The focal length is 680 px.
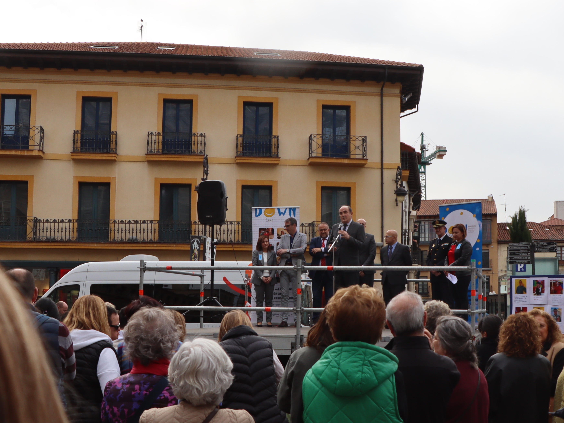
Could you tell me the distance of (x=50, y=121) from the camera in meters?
29.9

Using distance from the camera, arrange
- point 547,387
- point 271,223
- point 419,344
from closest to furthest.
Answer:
point 419,344 < point 547,387 < point 271,223

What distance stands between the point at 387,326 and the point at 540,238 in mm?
67514

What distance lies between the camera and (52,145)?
29.9m

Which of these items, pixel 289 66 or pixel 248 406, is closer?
pixel 248 406

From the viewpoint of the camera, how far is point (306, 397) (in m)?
3.79

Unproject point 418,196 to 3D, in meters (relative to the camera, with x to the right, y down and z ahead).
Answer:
(9.99, -1.07, 48.84)

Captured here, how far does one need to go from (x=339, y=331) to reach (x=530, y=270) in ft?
62.7

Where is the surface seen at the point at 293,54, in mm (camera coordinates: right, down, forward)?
(590, -7432, 32544)

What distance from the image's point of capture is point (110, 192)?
2989cm

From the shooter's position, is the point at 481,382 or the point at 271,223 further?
the point at 271,223

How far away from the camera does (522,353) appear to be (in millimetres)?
5804

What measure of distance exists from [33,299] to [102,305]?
0.80 meters

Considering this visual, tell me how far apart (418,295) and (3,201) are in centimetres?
2789

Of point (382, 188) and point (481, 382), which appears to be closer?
point (481, 382)

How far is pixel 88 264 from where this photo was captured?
1597 cm

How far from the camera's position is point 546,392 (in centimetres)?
574

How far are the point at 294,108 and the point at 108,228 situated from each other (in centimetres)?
945

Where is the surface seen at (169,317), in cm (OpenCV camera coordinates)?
(-72, 69, 445)

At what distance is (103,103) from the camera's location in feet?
99.4

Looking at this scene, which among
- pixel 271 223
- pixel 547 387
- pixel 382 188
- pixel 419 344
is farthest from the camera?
pixel 382 188

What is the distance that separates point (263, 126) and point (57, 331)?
25.4 m

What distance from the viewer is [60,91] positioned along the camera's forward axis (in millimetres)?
30045
